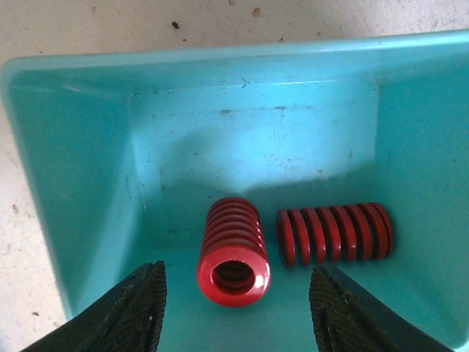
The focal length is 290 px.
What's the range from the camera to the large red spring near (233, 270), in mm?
121
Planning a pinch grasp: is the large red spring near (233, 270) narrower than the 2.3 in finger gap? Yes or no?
yes
